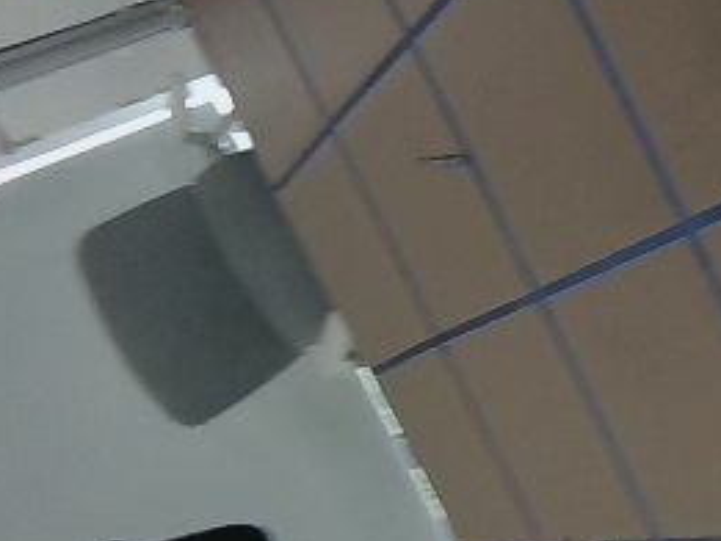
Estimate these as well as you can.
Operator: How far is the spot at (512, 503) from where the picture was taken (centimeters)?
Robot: ~130.1 cm
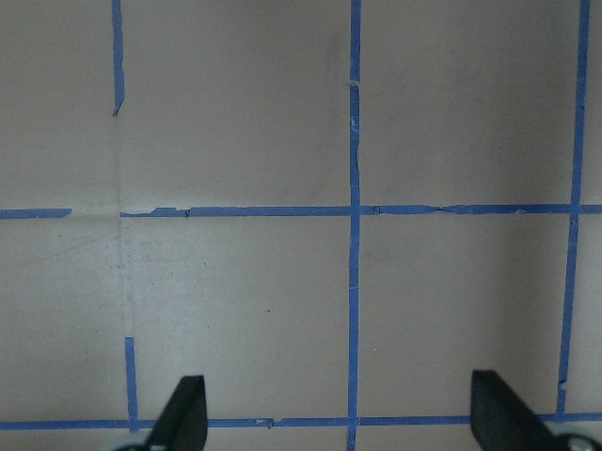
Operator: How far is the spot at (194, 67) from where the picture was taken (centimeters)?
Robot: ~44.9 cm
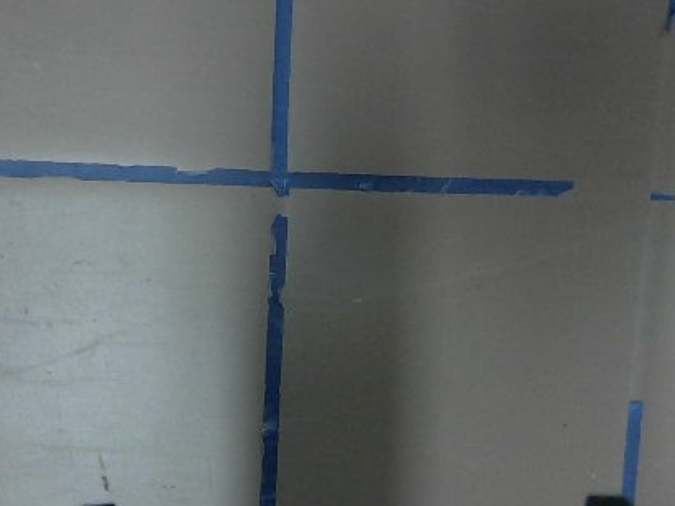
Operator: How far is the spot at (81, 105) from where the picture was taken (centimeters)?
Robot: ~43.9 cm
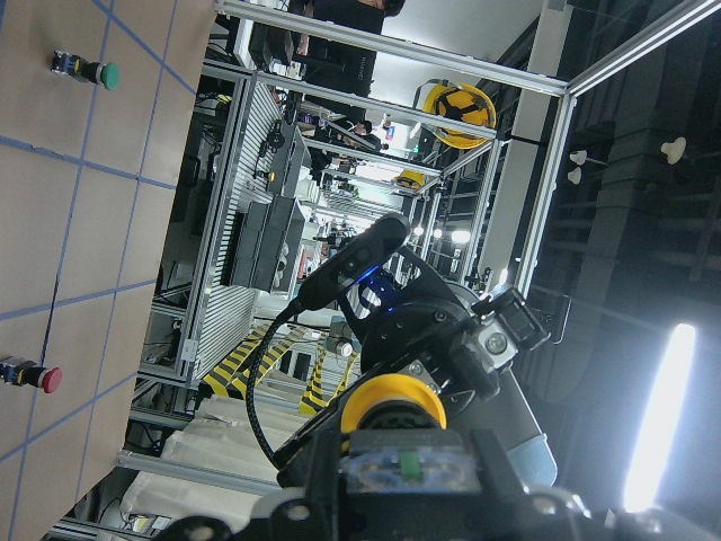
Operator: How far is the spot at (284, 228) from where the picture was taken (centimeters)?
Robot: ~218.8 cm
